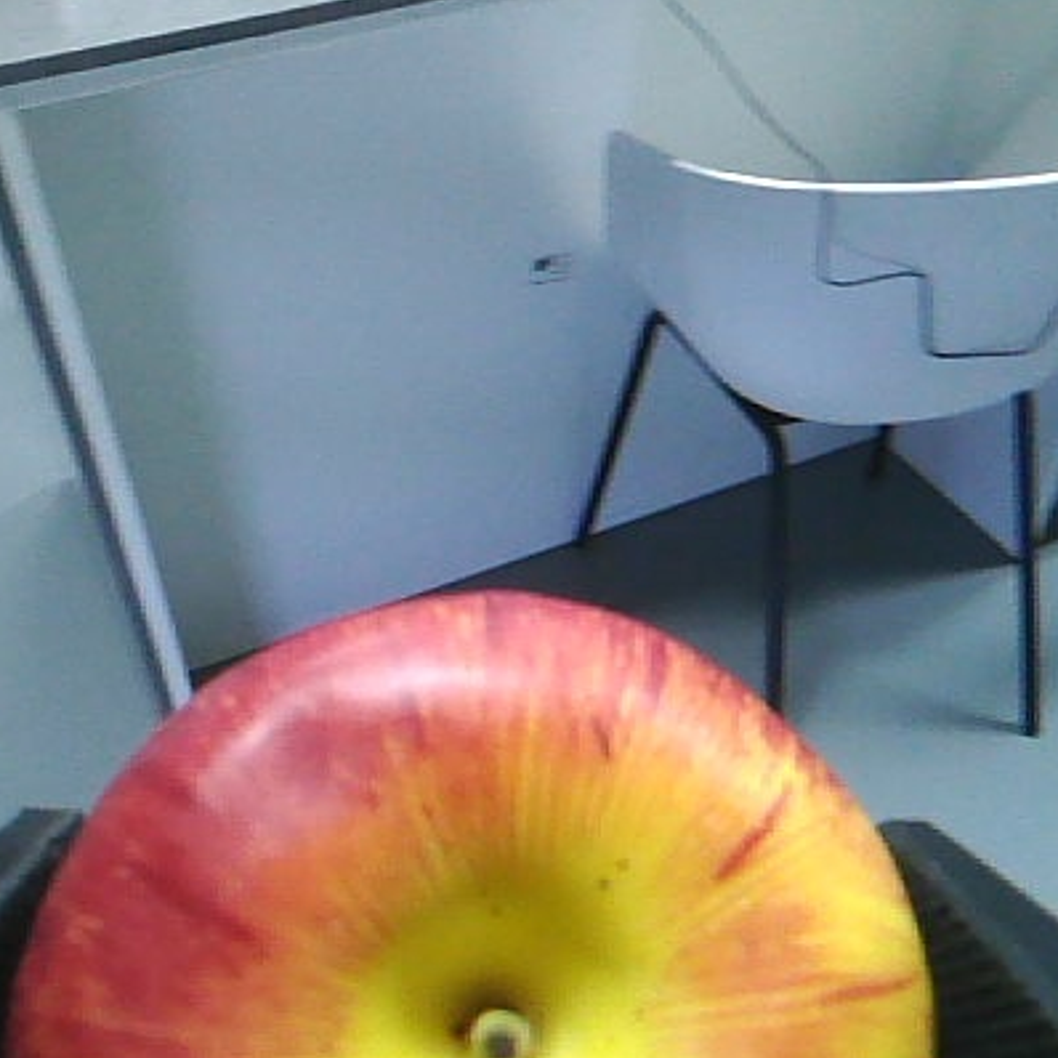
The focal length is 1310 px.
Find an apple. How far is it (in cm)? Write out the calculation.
Position in the image: (471, 942)
Opposite edges: (35, 927), (915, 927)
Apparent size = 915 - 35 = 880 px
True size ≈ 6.7 cm
Depth = focal length · true size / apparent size = 1310 · 6.7 / 880 = 10.0 cm
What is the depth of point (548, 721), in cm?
10.1
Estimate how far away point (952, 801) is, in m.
1.542
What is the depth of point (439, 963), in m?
0.098
